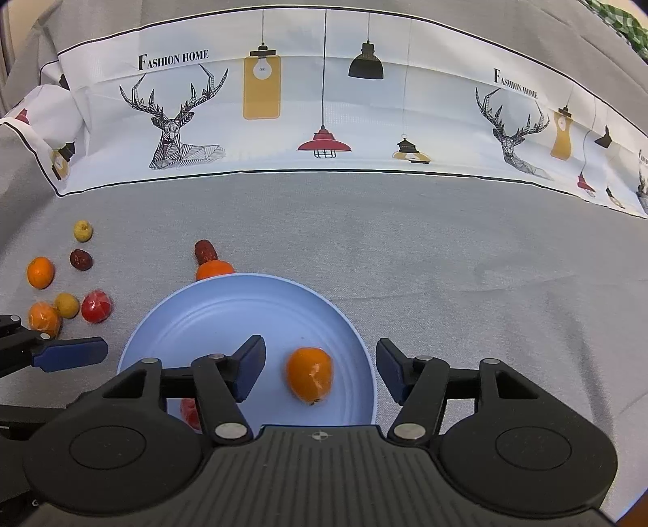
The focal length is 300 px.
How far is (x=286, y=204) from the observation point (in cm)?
36.0

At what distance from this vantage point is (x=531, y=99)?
1.373 feet

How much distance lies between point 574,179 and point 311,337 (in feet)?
2.295

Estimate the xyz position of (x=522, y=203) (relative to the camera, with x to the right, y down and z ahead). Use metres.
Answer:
(0.325, -0.111, 0.404)

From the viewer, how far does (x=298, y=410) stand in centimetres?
21.3

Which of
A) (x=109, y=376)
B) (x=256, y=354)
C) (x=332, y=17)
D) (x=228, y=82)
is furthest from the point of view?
(x=228, y=82)

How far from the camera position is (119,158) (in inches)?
16.21

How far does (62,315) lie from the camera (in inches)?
8.89

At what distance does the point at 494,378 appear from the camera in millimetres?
76

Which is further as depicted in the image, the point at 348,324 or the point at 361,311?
the point at 361,311

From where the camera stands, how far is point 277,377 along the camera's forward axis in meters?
0.228

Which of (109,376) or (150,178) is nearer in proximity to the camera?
(109,376)

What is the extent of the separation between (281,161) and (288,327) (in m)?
0.267

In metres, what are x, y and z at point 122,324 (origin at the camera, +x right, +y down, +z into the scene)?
(-0.194, 0.050, 0.248)

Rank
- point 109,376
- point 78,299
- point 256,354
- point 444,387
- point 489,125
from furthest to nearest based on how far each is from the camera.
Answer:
point 489,125
point 78,299
point 109,376
point 256,354
point 444,387

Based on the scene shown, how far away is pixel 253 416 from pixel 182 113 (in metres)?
0.473

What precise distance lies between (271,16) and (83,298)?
18.85 inches

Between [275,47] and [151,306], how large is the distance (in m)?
0.422

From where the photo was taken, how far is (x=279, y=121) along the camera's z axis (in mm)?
446

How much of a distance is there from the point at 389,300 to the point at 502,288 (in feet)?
0.461

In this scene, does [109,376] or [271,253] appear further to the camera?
[271,253]

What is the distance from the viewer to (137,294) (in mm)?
269

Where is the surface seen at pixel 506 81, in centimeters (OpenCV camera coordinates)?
(34.6, -35.6, 40.3)
